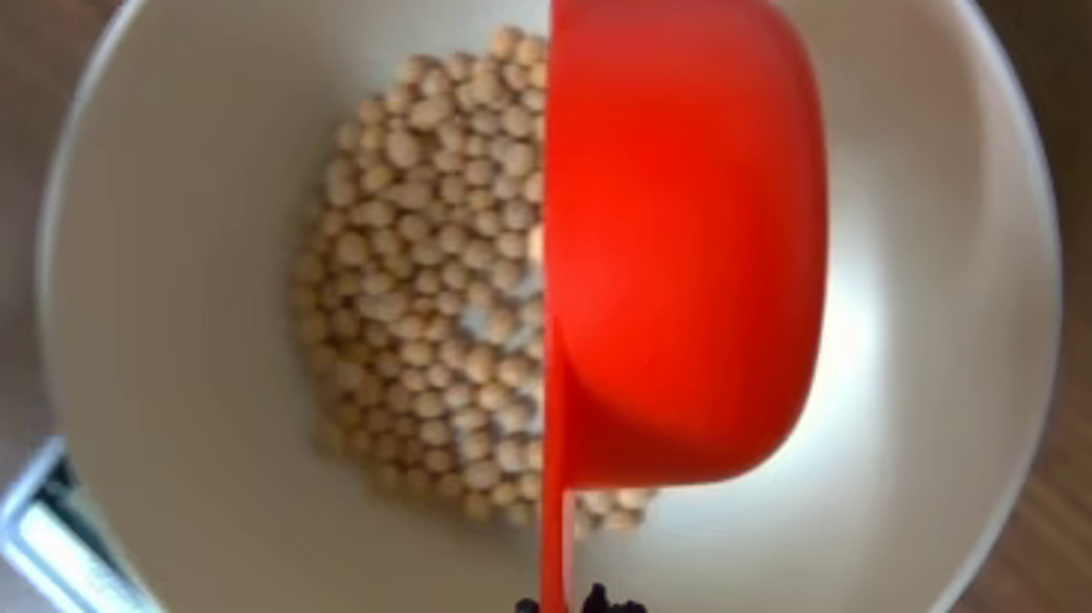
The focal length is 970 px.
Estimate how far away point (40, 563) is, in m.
0.26
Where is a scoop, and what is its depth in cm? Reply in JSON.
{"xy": [685, 162], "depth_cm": 8.9}
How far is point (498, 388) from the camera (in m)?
0.22
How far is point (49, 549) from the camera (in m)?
0.26
